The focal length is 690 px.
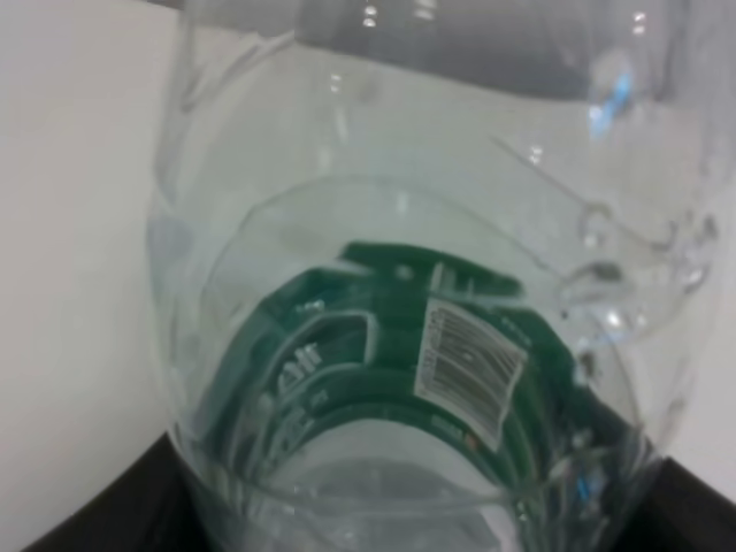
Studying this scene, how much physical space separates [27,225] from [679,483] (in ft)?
0.67

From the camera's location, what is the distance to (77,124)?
0.891ft

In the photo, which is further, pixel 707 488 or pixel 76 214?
pixel 76 214

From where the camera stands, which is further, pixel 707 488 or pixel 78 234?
pixel 78 234

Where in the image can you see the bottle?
(404, 334)

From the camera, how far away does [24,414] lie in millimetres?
173

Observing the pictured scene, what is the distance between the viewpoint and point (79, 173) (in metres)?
0.25

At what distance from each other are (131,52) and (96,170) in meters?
0.09

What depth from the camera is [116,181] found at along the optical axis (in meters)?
0.25

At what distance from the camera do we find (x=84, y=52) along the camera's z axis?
0.31 metres

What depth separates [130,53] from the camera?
0.32m

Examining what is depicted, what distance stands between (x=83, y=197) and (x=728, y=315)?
0.22 meters

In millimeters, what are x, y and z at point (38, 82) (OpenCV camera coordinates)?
(-136, -83, 293)

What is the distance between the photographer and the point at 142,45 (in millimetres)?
325

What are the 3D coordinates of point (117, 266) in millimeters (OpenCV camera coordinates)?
(-76, -4, 216)

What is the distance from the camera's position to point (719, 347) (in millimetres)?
211

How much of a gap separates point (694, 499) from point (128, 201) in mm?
199
